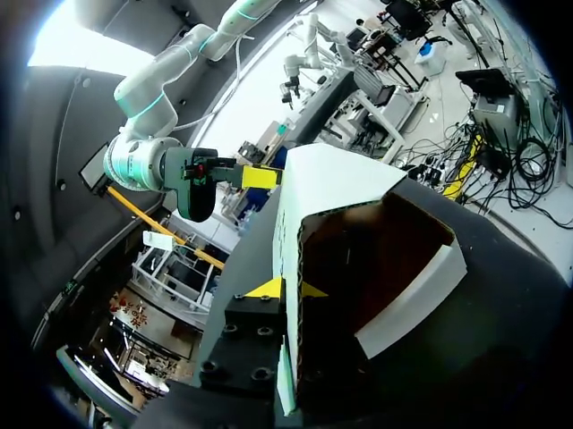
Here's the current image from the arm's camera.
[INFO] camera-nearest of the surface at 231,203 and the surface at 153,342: The surface at 153,342.
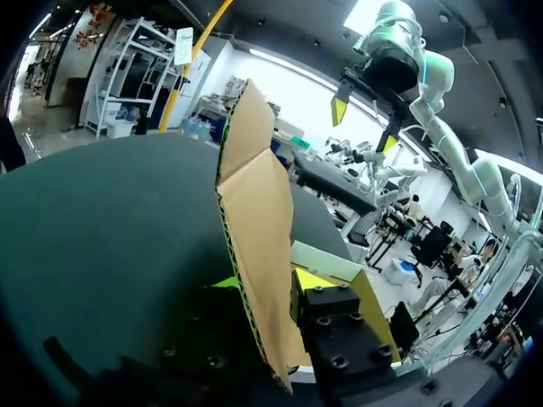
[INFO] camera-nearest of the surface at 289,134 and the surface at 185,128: The surface at 185,128.
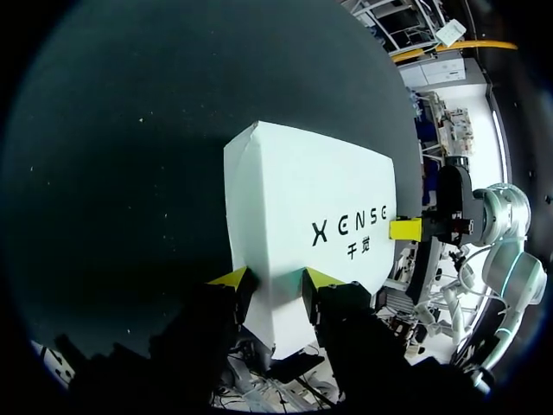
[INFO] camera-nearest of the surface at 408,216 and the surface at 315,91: The surface at 315,91.
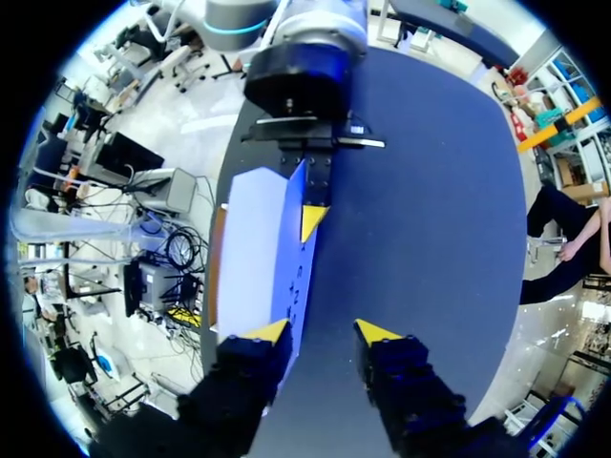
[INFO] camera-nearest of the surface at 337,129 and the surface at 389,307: The surface at 337,129.
